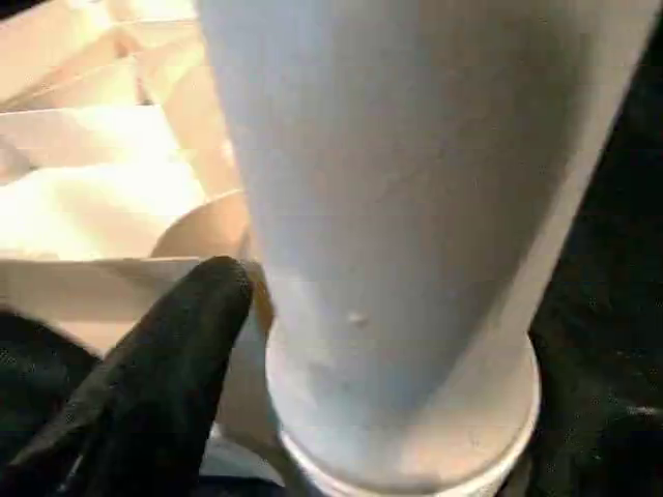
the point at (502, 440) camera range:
7.5cm.
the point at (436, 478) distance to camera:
7.5cm.
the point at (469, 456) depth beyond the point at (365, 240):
2.7cm.
